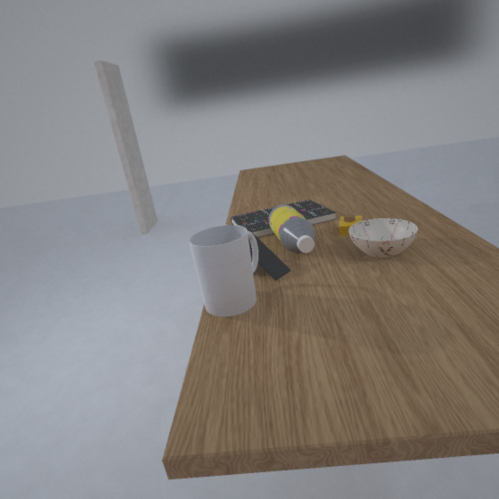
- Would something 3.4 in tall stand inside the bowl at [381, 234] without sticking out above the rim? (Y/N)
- N
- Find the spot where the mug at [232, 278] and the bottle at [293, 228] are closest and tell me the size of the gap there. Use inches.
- about 3.5 in
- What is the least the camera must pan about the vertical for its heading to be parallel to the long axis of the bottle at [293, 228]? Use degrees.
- about 6 deg
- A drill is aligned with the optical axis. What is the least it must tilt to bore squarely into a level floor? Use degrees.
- about 68 deg
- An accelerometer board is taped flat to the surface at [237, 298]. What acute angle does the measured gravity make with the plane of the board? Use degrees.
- about 1 deg
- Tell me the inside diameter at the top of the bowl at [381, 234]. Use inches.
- about 4.5 in
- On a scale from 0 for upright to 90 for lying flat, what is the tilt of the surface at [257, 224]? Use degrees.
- about 90 deg
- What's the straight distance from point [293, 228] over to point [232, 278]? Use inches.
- about 8.6 in
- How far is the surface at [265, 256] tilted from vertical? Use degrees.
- about 55 deg
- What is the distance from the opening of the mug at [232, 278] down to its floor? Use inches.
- about 4.5 in
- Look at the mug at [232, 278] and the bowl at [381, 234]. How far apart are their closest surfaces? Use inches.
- about 6.9 in
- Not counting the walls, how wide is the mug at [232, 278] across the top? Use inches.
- about 3.4 in
